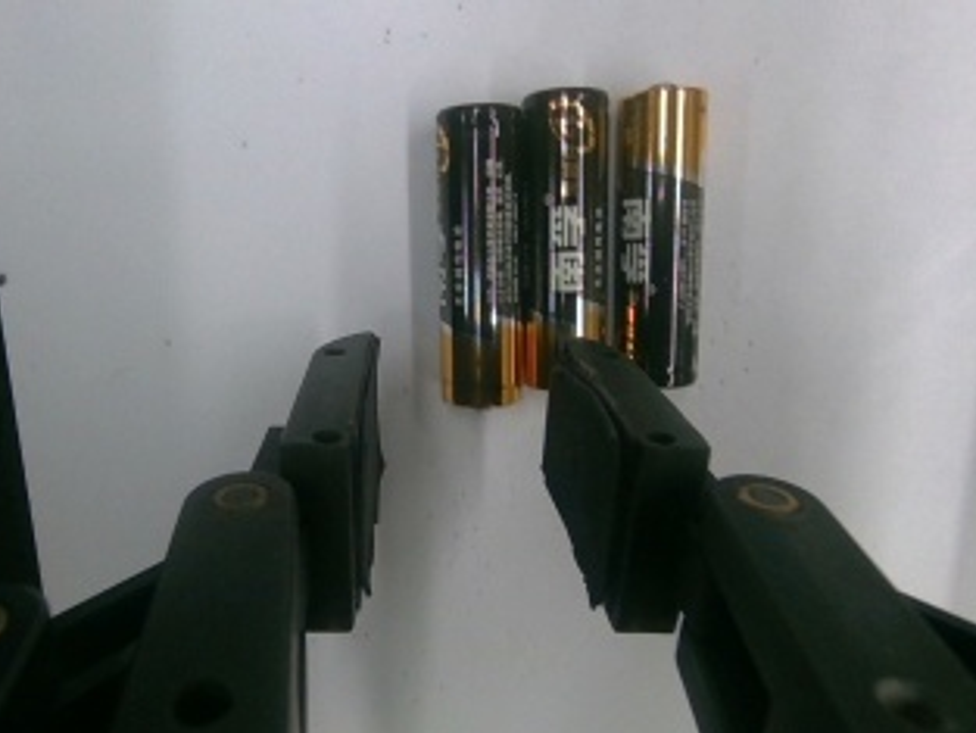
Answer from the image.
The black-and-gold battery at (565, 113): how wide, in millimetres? 13 millimetres
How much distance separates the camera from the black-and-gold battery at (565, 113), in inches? 4.2 inches
